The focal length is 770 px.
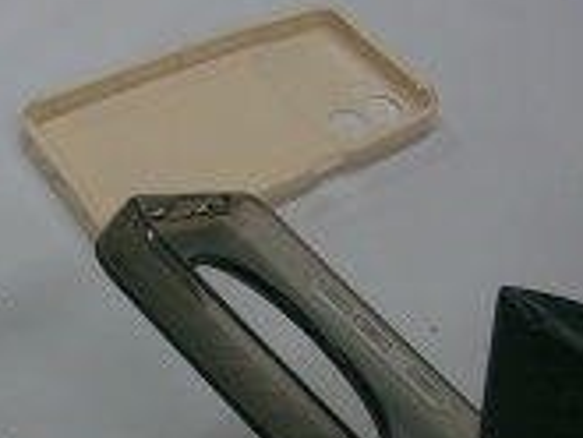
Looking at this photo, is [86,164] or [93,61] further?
[93,61]

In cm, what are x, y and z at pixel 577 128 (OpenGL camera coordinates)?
(12.7, 4.0, -37.5)

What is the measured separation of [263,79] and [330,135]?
41mm

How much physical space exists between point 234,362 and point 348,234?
0.605 feet

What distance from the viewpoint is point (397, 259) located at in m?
0.299

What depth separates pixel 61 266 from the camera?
0.842 feet

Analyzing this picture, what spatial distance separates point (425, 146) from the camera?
345 mm

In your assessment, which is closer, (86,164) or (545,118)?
(86,164)

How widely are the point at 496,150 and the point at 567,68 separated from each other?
0.080 m

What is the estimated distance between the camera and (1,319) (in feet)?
0.777

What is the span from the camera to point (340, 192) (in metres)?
0.314

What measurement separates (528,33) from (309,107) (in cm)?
14.2

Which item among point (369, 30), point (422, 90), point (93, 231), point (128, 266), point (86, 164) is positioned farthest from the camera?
point (369, 30)

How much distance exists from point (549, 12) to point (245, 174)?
0.217 metres

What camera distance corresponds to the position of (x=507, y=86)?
1.260 ft

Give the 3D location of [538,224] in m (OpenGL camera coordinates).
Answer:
(0.098, -0.003, -0.331)

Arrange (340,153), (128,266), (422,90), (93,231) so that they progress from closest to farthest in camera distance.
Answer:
1. (128,266)
2. (93,231)
3. (340,153)
4. (422,90)

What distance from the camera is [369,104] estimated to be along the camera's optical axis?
13.68 inches

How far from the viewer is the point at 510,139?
14.17 inches

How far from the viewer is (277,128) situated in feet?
1.069

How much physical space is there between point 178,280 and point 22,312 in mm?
139

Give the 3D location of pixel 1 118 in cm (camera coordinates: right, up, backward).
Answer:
(-11.5, 4.0, -29.4)

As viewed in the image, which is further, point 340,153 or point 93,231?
point 340,153
